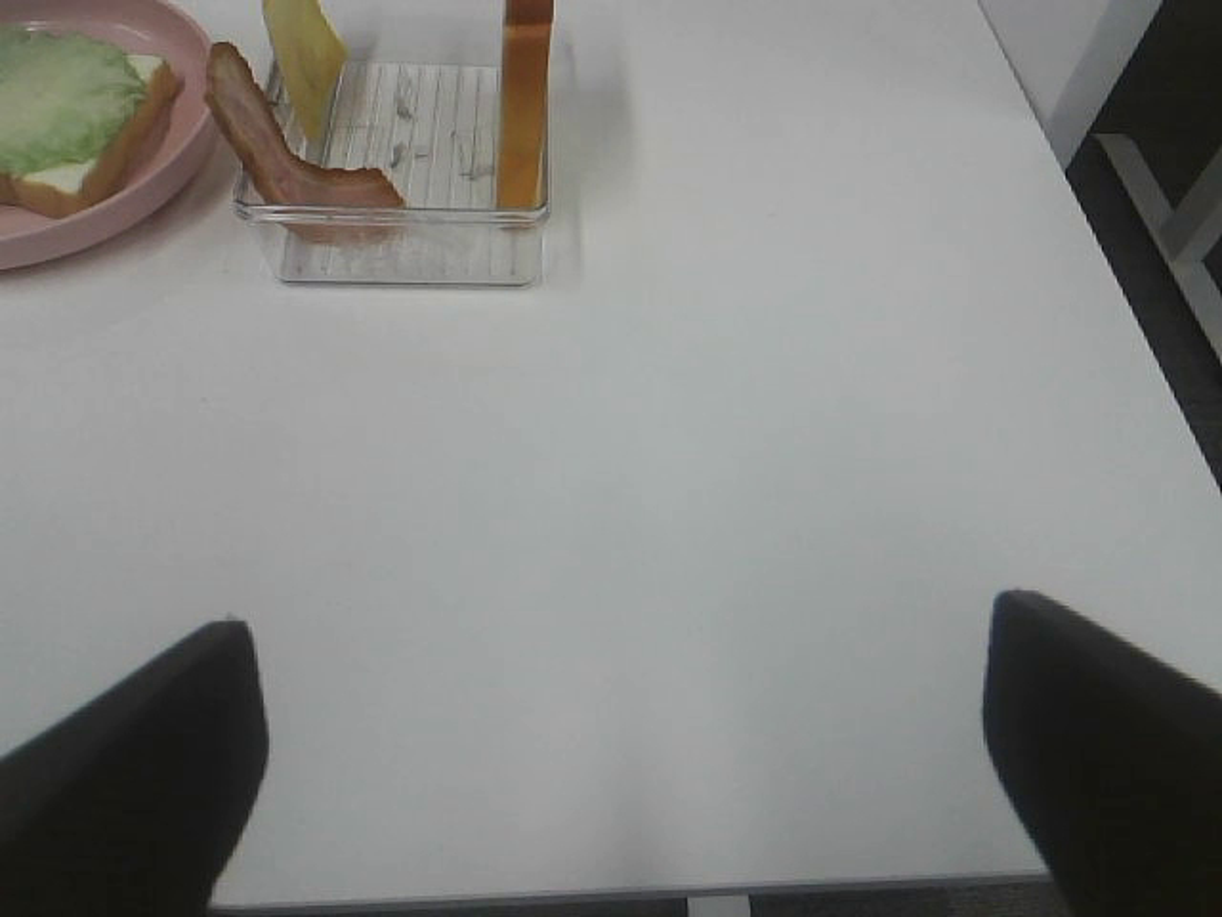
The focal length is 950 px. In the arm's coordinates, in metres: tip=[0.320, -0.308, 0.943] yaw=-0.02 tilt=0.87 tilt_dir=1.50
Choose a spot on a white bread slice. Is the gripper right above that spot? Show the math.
White bread slice: at (65, 190)
Spot straight below the gripper: (555, 846)
Error right in the picture: about -0.224 m
Error up in the picture: about 0.272 m
Picture right, in the arm's axes = (cos(yaw), sin(yaw)) = (cos(-0.02), sin(-0.02)) = (1.000, -0.020)
Picture up, in the arm's axes = (-sin(yaw), cos(yaw)) = (0.020, 1.000)
Move = error right * picture right + error up * picture up = -0.224 * (1.000, -0.020) + 0.272 * (0.020, 1.000) = (-0.219, 0.276) m
Goal = tip + move = (0.320, -0.308) + (-0.219, 0.276) = (0.101, -0.032) m
Length of the move = sqrt((-0.219)^2 + 0.276^2) = 0.352 m
Lined up (within 0.02 m)? 0.352 >= 0.02, so no
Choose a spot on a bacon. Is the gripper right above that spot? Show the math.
Bacon: at (287, 180)
Spot straight below the gripper: (555, 846)
Error right in the picture: about -0.126 m
Error up in the picture: about 0.275 m
Picture right, in the arm's axes = (cos(yaw), sin(yaw)) = (cos(-0.02), sin(-0.02)) = (1.000, -0.020)
Picture up, in the arm's axes = (-sin(yaw), cos(yaw)) = (0.020, 1.000)
Move = error right * picture right + error up * picture up = -0.126 * (1.000, -0.020) + 0.275 * (0.020, 1.000) = (-0.120, 0.278) m
Goal = tip + move = (0.320, -0.308) + (-0.120, 0.278) = (0.200, -0.030) m
Length of the move = sqrt((-0.120)^2 + 0.278^2) = 0.303 m
Lined up (within 0.02 m)? 0.303 >= 0.02, so no
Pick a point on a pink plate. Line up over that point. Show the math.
Pink plate: at (31, 234)
Spot straight below the gripper: (555, 846)
Error right in the picture: about -0.228 m
Error up in the picture: about 0.239 m
Picture right, in the arm's axes = (cos(yaw), sin(yaw)) = (cos(-0.02), sin(-0.02)) = (1.000, -0.020)
Picture up, in the arm's axes = (-sin(yaw), cos(yaw)) = (0.020, 1.000)
Move = error right * picture right + error up * picture up = -0.228 * (1.000, -0.020) + 0.239 * (0.020, 1.000) = (-0.223, 0.244) m
Goal = tip + move = (0.320, -0.308) + (-0.223, 0.244) = (0.097, -0.064) m
Length of the move = sqrt((-0.223)^2 + 0.244^2) = 0.331 m
Lined up already (within 0.02 m)? 0.331 >= 0.02, so no
